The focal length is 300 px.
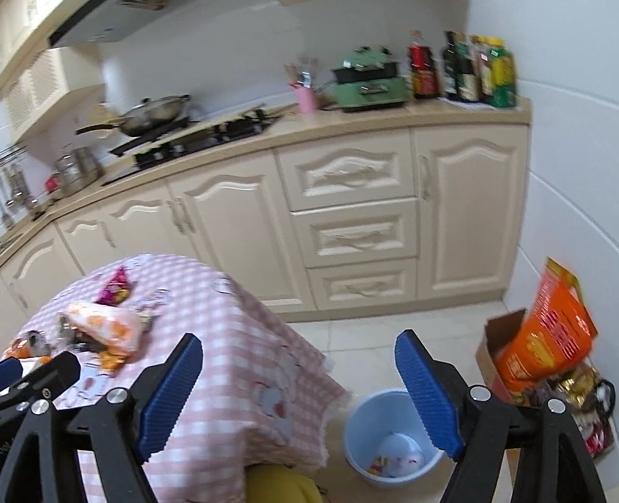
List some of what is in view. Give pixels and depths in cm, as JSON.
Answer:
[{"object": "orange bag", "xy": [546, 335], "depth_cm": 59.5}, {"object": "cardboard box", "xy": [501, 341], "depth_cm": 83.0}, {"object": "stove", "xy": [200, 138], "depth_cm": 107.5}, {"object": "light blue bin", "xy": [388, 440], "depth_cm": 72.8}]

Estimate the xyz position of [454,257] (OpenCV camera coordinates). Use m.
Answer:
(0.519, 0.019, 0.971)

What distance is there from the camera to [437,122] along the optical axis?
2.372 ft

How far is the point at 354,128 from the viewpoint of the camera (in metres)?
0.764

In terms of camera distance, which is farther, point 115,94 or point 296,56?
point 115,94

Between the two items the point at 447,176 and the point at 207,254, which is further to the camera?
the point at 207,254

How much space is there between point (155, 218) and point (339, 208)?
0.670 meters

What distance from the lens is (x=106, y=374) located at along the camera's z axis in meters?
0.271

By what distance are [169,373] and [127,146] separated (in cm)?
123.6

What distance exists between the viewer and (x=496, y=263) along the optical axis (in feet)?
3.168

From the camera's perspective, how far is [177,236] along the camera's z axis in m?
1.037

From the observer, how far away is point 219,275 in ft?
1.327

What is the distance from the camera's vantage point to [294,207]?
3.045ft

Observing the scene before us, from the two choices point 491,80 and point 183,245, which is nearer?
point 491,80

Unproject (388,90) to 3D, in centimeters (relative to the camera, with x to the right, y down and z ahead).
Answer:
(24.2, -48.9, 78.8)

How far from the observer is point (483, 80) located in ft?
2.393

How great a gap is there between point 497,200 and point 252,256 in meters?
0.875

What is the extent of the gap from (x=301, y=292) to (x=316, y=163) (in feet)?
1.667
